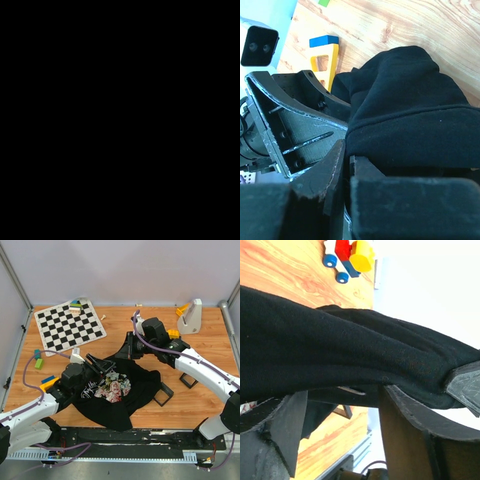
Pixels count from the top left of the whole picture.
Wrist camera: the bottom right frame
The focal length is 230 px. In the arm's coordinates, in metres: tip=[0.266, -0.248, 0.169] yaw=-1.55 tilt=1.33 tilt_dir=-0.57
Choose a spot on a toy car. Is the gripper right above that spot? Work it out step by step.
Toy car: at (347, 255)
Where the gripper would land: (342, 382)
Gap right in the picture ~ 0.262 m
Gap up in the picture ~ 0.226 m
Picture right, in the arm's axes = (cos(yaw), sin(yaw)) = (cos(-1.55), sin(-1.55)) = (0.021, -1.000)
Picture up, in the arm's axes = (-sin(yaw), cos(yaw)) = (1.000, 0.021)
Move = gap right * picture right + gap up * picture up = 0.262 * (0.021, -1.000) + 0.226 * (1.000, 0.021) = (0.232, -0.257) m
Goal = tip + move = (0.266, -0.248) + (0.232, -0.257) = (0.498, -0.505) m
Distance to move = sqrt(0.232**2 + (-0.257)**2) = 0.346 m
Lined up (within 0.02 m)? 0.346 >= 0.02, so no
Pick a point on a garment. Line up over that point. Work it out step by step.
Garment: at (248, 348)
Where the gripper would land: (342, 382)
Gap right in the picture ~ -0.054 m
Gap up in the picture ~ 0.018 m
Picture right, in the arm's axes = (cos(yaw), sin(yaw)) = (cos(-1.55), sin(-1.55)) = (0.021, -1.000)
Picture up, in the arm's axes = (-sin(yaw), cos(yaw)) = (1.000, 0.021)
Move = gap right * picture right + gap up * picture up = -0.054 * (0.021, -1.000) + 0.018 * (1.000, 0.021) = (0.017, 0.054) m
Goal = tip + move = (0.266, -0.248) + (0.017, 0.054) = (0.283, -0.194) m
Distance to move = sqrt(0.017**2 + 0.054**2) = 0.057 m
Lined up already (within 0.02 m)? 0.057 >= 0.02, so no
